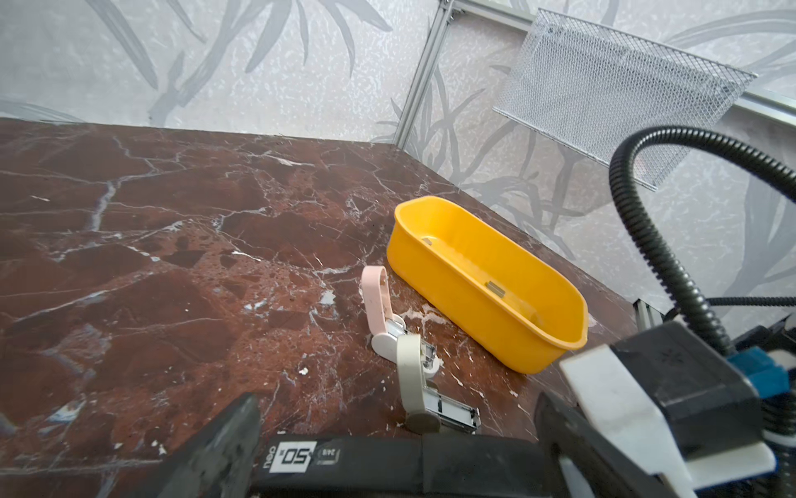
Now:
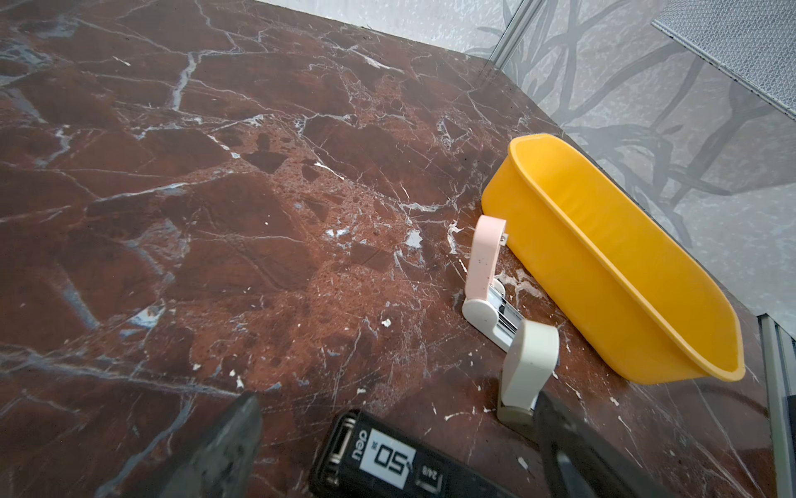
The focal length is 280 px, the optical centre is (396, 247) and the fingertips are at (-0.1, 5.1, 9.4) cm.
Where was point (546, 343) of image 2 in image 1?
[411, 346]
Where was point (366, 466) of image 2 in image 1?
[275, 469]
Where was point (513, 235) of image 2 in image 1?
[413, 278]
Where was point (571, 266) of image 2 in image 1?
[456, 293]
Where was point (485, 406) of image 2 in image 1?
[398, 421]
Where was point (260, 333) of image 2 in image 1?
[182, 403]
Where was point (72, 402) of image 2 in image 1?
out of view
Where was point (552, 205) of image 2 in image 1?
[431, 250]
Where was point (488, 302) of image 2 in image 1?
[389, 334]
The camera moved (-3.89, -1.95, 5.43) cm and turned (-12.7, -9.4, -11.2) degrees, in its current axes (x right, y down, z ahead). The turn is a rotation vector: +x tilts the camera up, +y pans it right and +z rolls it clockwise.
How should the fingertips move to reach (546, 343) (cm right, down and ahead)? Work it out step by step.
Same point in image 1: (411, 346)
Lens distortion: small
With the camera's turn undone = (411, 346) rotated by (12.7, 9.4, 11.2) degrees = (443, 287)
Shift in x = 443 − 546 = -103 px
Pixels from centre = 443 − 396 = 47 px
Depth = (focal length × move right − pixels from centre × move ahead) / shift = (280 × (-3.89) − 47 × 5.43) / (-103) = (-1089.2 − 255.21) / (-103) = -1344.41 / (-103) = 13.1 cm
Right of the camera ≈ 7.1 cm
Down from the camera ≈ 4.2 cm
Offset = (right, down, depth) − fingertips = (7.1, 4.2, 13.1) − (-0.1, 5.1, 9.4) = (7.2, -0.9, 3.7) cm
Between the fingers? no
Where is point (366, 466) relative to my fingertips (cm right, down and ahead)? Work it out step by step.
Same point in image 1: (275, 469)
Lens distortion: small
With the camera's turn undone = (275, 469) rotated by (12.7, 9.4, 11.2) degrees = (309, 355)
Shift in y = 355 − 466 = -111 px
Pixels from centre = 355 − 247 = 108 px
Depth = (focal length × move down − pixels from centre × move ahead) / shift = (280 × (-1.95) − 108 × 5.43) / (-111) = (-546 − 586.44) / (-111) = -1132.44 / (-111) = 10.2 cm
Right of the camera ≈ -1.1 cm
Down from the camera ≈ 7.5 cm
Offset = (right, down, depth) − fingertips = (-1.1, 7.5, 10.2) − (-0.1, 5.1, 9.4) = (-1.0, 2.4, 0.8) cm
Between the fingers? no
